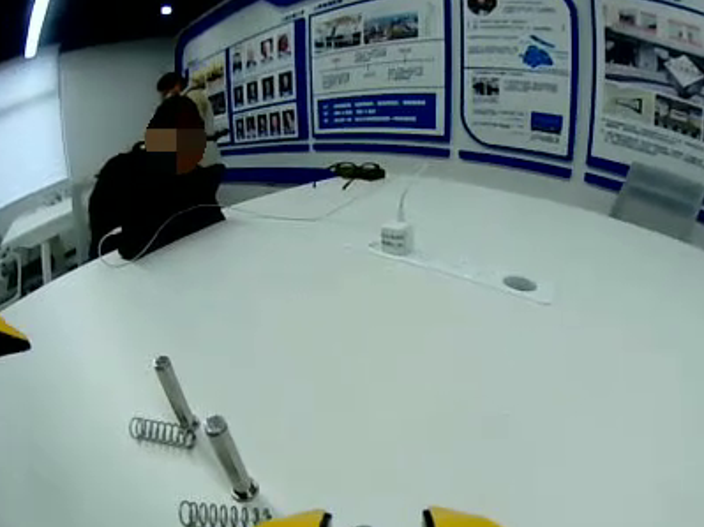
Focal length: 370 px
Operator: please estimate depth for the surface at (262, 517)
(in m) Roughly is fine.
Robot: Roughly 0.16 m.
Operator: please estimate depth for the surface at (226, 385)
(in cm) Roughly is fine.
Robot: Roughly 27 cm.
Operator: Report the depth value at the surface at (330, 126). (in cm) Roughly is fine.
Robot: Roughly 278 cm.
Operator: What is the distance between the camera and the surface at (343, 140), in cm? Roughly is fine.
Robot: Roughly 276 cm.
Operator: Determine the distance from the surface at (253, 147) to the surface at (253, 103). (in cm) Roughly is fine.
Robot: Roughly 45 cm.
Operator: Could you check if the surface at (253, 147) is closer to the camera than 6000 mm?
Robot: Yes.
